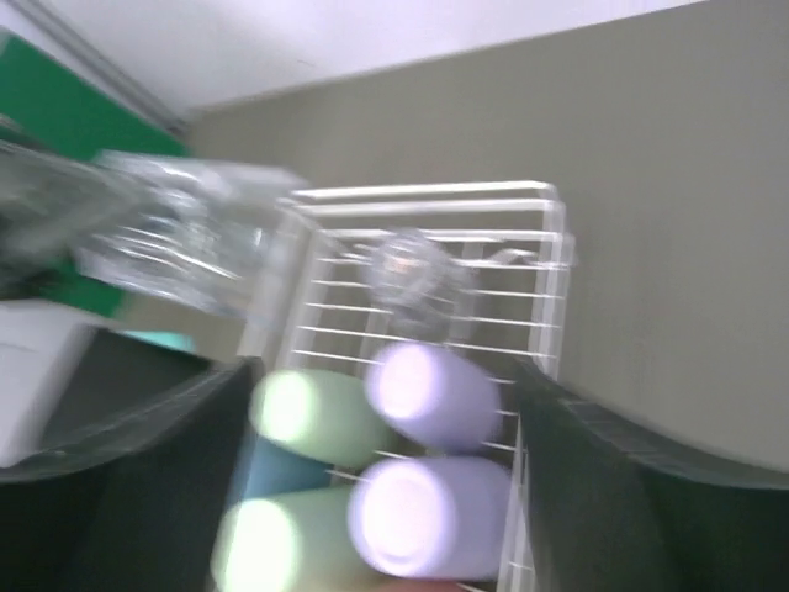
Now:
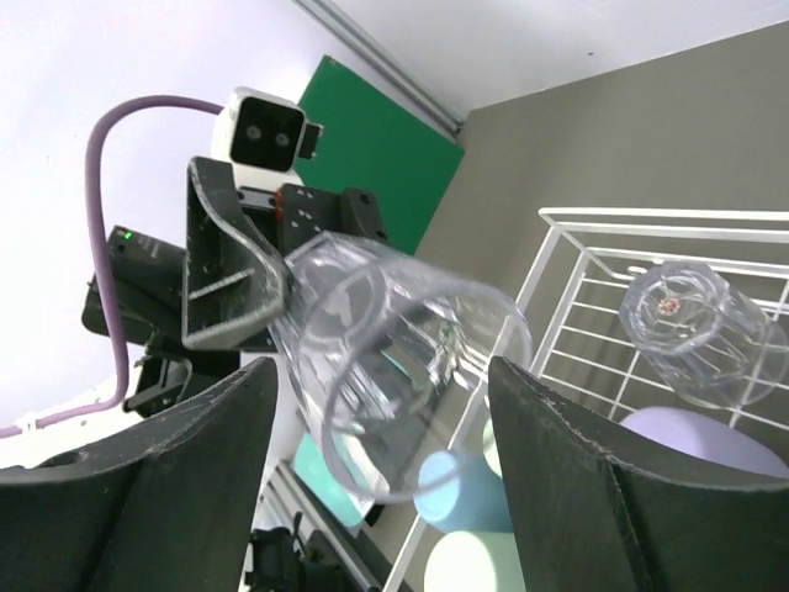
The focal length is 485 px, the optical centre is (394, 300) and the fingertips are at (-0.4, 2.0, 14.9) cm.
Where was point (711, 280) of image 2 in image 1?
[429, 244]
